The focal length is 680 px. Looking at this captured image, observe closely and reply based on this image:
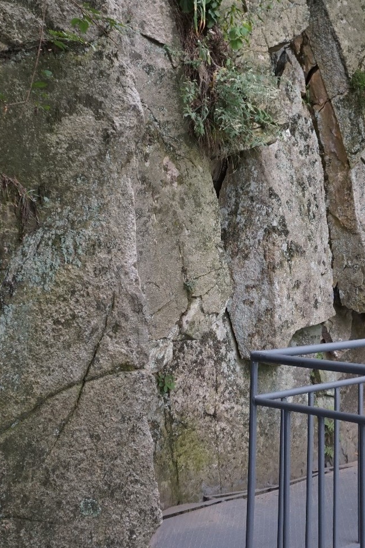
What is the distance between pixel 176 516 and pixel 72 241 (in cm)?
310

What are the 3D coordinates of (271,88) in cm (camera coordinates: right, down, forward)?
(72, -152, 538)

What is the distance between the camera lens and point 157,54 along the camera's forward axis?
16.7 ft

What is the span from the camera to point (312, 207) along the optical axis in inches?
253

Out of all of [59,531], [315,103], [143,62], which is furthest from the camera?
[315,103]

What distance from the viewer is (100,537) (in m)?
2.20

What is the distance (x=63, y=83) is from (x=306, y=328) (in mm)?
4586

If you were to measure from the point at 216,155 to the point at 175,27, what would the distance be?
107cm

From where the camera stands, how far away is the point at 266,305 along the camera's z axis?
581 centimetres

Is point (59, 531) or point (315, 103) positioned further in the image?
point (315, 103)

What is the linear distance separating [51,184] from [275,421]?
4.27m

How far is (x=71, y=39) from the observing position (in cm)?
232

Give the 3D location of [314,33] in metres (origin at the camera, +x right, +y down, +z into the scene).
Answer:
(1.32, -2.42, 6.51)

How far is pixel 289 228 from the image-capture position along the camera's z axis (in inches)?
238

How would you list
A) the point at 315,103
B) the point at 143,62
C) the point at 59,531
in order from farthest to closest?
the point at 315,103 > the point at 143,62 > the point at 59,531

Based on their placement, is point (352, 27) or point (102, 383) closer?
point (102, 383)

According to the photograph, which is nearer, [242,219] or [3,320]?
[3,320]

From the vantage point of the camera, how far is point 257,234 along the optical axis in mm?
5818

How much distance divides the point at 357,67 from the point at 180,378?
12.1ft

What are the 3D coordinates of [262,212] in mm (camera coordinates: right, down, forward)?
(705, -536, 5857)

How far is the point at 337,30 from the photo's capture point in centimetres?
651

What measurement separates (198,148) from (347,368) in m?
2.70

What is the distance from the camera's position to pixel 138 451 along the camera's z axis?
232 cm
